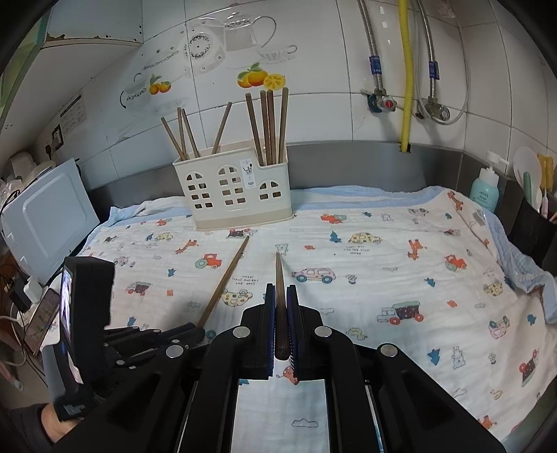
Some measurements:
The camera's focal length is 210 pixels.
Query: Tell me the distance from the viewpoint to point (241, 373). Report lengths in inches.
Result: 2.6
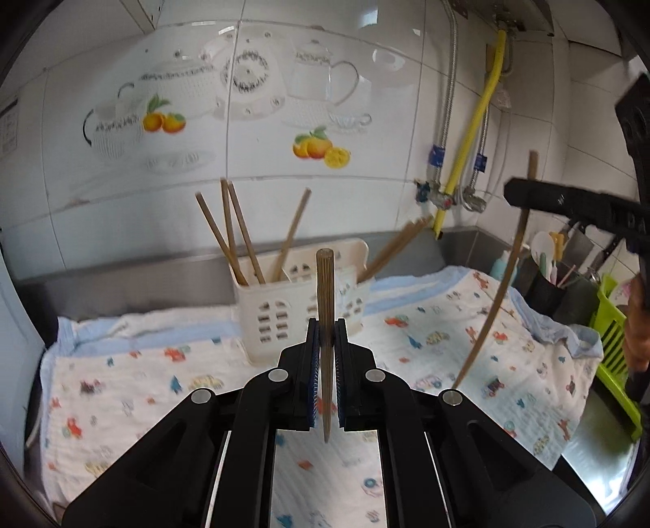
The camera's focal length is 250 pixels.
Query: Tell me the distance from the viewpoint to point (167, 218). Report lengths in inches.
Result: 12.4
